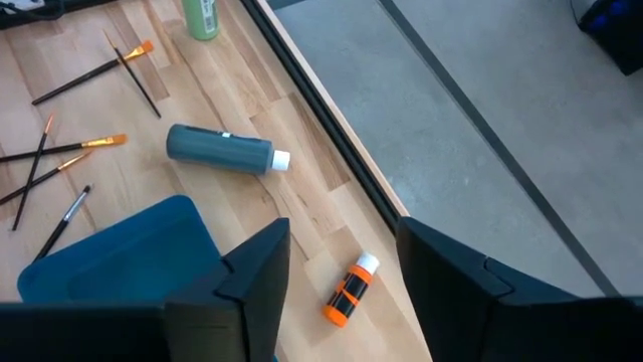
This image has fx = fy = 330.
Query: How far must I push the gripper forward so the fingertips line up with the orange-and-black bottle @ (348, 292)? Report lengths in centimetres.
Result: 24.5 centimetres ahead.
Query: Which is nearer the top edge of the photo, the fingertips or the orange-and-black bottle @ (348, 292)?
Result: The fingertips are nearer the top of the photo than the orange-and-black bottle @ (348, 292).
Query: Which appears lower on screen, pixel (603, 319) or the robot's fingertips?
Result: In the image, pixel (603, 319) appears lower than the robot's fingertips.
